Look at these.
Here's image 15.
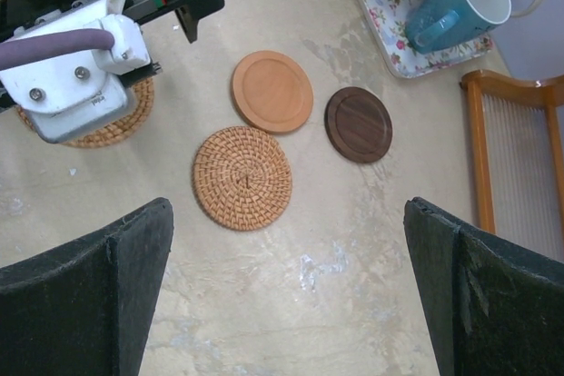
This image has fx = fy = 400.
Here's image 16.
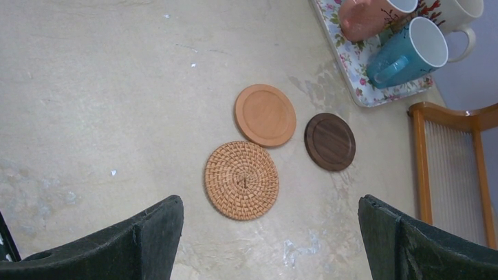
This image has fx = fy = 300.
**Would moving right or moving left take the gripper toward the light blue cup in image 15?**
right

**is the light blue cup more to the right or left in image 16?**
right

